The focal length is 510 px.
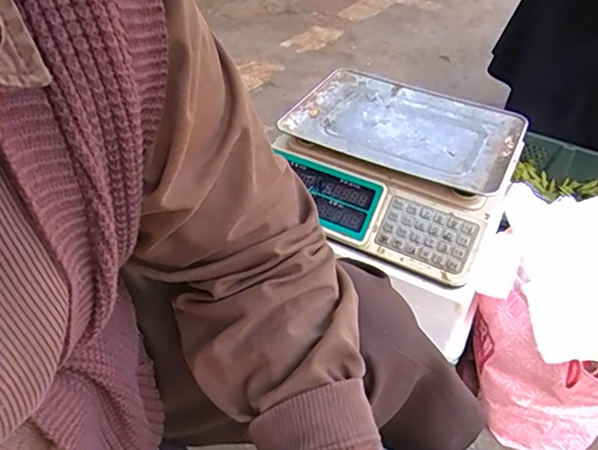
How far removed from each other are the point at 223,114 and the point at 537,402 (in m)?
0.685

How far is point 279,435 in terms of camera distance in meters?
0.290

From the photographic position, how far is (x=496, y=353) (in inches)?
30.09

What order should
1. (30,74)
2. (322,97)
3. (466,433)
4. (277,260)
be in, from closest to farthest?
1. (30,74)
2. (277,260)
3. (466,433)
4. (322,97)

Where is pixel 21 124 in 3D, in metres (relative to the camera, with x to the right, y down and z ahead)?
(-0.101, -0.037, 0.186)

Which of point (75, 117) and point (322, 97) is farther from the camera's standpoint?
point (322, 97)

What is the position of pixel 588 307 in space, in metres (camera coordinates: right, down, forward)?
(0.405, 0.115, 0.713)

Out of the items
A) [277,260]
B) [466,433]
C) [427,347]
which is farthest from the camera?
[466,433]

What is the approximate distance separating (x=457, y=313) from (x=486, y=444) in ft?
0.876

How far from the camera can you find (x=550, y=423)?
0.758m

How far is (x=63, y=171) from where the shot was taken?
0.202 m

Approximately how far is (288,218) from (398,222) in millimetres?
379

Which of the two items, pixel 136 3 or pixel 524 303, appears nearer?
pixel 136 3

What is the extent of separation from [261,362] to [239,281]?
5.2 cm

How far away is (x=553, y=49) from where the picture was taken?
4.291 ft

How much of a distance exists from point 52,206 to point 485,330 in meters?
0.755

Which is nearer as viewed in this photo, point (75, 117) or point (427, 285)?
point (75, 117)

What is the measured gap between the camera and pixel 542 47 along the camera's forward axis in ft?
4.386

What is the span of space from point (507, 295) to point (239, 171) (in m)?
0.583

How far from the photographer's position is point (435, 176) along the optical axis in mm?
684

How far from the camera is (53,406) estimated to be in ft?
0.907

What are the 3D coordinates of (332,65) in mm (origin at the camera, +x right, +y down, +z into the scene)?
(126, -595, 1916)

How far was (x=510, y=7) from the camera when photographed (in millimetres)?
2186
